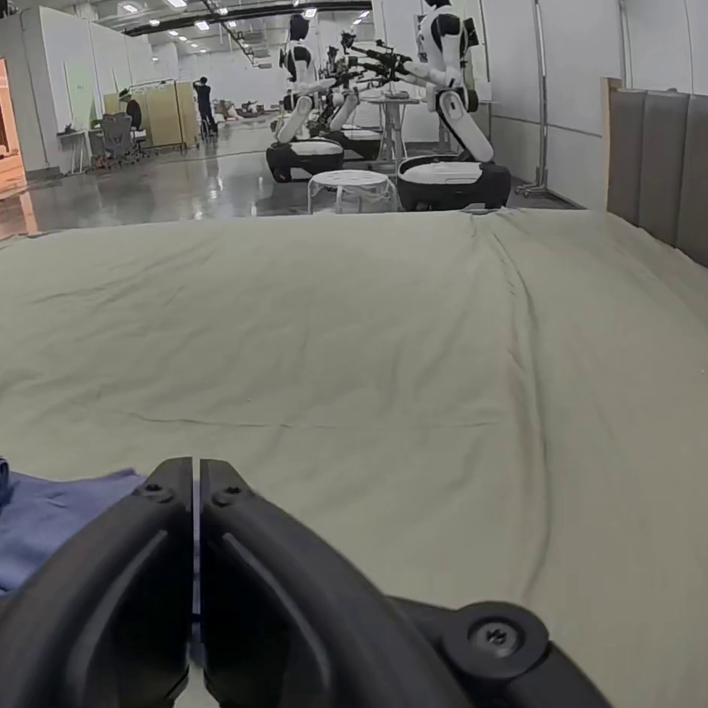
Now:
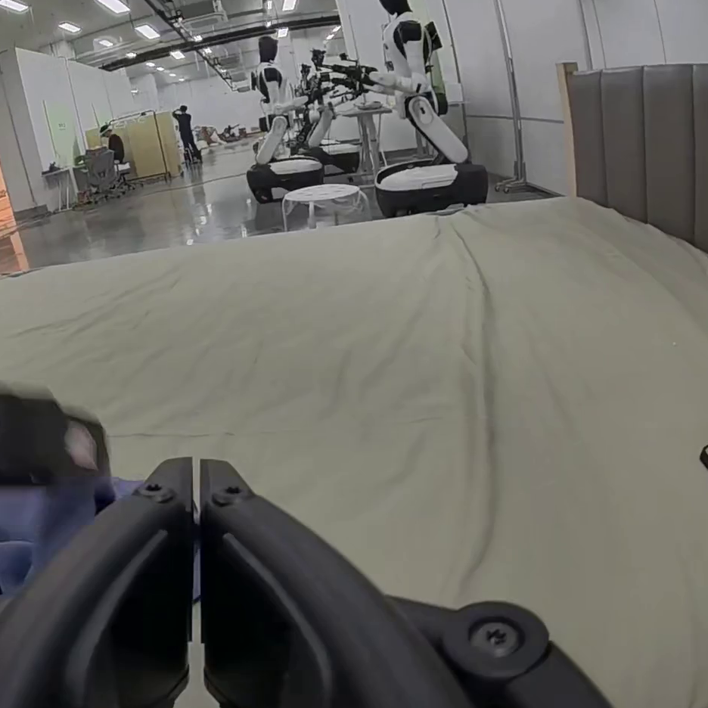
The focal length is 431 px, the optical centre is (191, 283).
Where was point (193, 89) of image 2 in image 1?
[214, 62]
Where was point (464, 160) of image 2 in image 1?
[489, 160]
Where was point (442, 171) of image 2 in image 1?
[466, 168]
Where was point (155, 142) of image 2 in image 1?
[173, 112]
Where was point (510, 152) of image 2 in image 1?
[534, 157]
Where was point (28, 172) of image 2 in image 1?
[43, 132]
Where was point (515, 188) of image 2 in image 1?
[535, 194]
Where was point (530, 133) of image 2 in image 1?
[556, 141]
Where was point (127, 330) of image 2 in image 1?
[160, 303]
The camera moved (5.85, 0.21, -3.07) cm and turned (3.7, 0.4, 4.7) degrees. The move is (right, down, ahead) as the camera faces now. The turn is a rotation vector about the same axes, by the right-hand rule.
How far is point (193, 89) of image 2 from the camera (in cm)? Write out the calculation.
In image 1: (214, 62)
Lens distortion: too large to triangulate
Depth ≈ 784.4 cm
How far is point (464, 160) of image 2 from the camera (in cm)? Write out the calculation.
In image 1: (489, 160)
Lens distortion: too large to triangulate
Depth ≈ 228.0 cm
